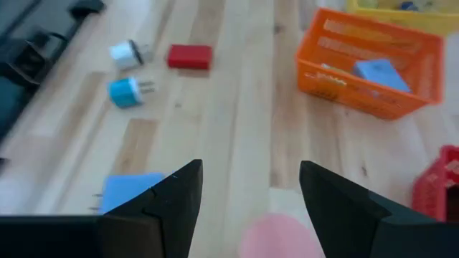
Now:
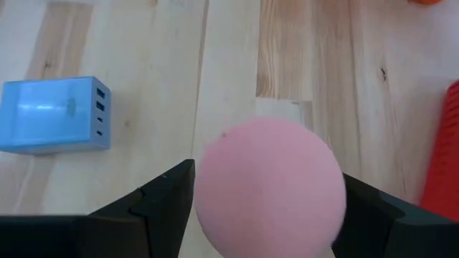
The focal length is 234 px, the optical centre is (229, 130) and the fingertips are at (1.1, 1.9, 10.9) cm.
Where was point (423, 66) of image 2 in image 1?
[393, 165]
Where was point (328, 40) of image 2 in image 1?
[321, 146]
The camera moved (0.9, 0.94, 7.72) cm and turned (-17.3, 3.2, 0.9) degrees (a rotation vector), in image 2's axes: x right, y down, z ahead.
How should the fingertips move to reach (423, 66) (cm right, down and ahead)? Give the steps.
In image 1: (393, 165)
Lens distortion: small
With the camera's turn undone = (393, 165) rotated by (17.3, -3.2, -0.9) degrees = (375, 91)
Disparity in x = 375 - 423 = -48 px
Pixels from centre = 375 - 229 = 146 px
Depth = (focal length × move right - pixels from centre × move ahead) / disparity = (234 × 0.9 - 146 × 7.72) / (-48) = (210.6 - 1127.12) / (-48) = -916.52 / (-48) = 19.1 cm
Right of the camera ≈ 16.0 cm
Down from the camera ≈ -5.3 cm
Offset = (right, down, depth) - fingertips = (16.0, -5.3, 19.1) - (1.1, 1.9, 10.9) = (14.9, -7.2, 8.2) cm
Between the fingers? no
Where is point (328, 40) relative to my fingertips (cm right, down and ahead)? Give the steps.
In image 1: (321, 146)
Lens distortion: small
With the camera's turn undone = (321, 146) rotated by (17.3, -3.2, -0.9) degrees = (308, 73)
Disparity in y = 73 - 40 = 33 px
Pixels from centre = 73 - 130 = -57 px
Depth = (focal length × move down - pixels from centre × move ahead) / disparity = (234 × 0.94 - (-57) × 7.72) / 33 = (219.96 - (-440.04)) / 33 = 660 / 33 = 20.0 cm
Right of the camera ≈ 8.6 cm
Down from the camera ≈ -7.8 cm
Offset = (right, down, depth) - fingertips = (8.6, -7.8, 20.0) - (1.1, 1.9, 10.9) = (7.5, -9.7, 9.1) cm
Between the fingers? no
